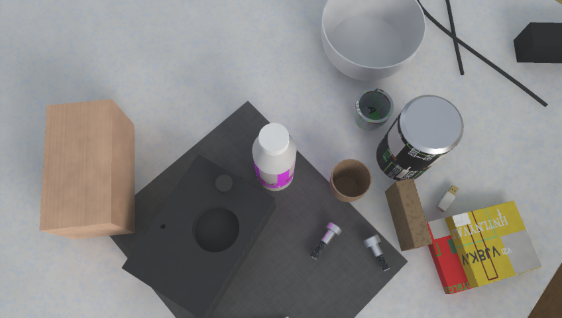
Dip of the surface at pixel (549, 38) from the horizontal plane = 0°
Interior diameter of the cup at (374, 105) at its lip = 4.0 cm
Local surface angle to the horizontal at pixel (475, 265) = 12°
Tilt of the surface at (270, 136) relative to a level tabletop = 0°
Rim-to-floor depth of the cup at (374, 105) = 3.8 cm
